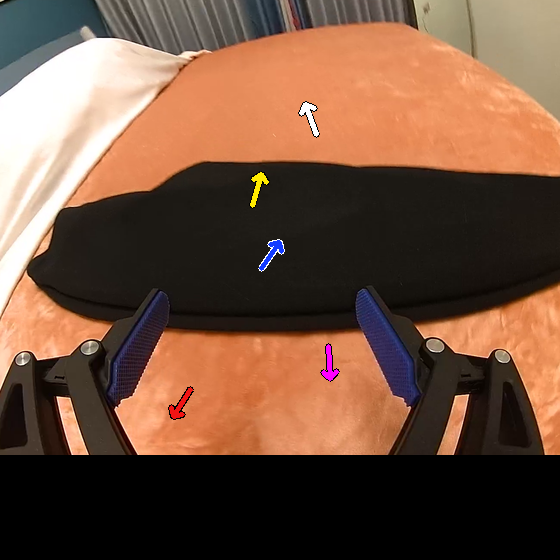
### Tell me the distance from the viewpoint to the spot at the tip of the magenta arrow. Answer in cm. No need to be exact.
About 17 cm

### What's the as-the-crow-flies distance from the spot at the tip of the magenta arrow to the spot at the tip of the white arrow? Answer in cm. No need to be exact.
About 46 cm

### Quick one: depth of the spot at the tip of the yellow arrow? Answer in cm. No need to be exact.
About 29 cm

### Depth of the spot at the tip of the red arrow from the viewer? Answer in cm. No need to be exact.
About 16 cm

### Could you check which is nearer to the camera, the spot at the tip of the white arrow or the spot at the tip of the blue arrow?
The spot at the tip of the blue arrow

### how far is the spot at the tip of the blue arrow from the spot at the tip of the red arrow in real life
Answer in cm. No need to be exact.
About 18 cm

